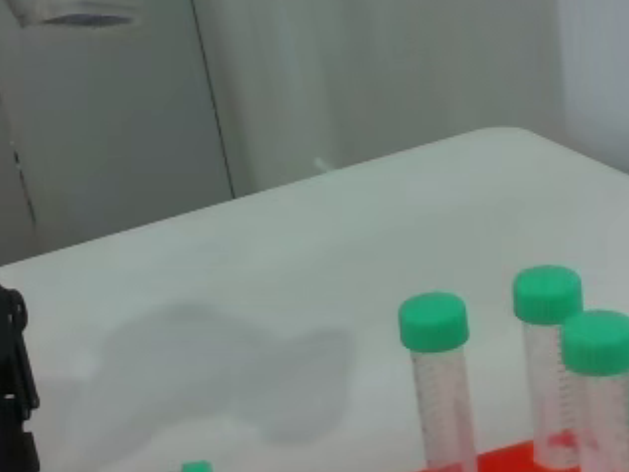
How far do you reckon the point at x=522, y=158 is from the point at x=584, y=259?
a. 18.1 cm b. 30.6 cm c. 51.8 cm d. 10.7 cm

a.

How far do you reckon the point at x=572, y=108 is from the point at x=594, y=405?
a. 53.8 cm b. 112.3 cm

a.

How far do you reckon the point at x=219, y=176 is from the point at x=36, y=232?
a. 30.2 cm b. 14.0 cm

a.

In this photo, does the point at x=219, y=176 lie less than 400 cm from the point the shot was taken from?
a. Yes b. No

a.

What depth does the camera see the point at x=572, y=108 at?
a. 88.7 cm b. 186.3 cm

a.

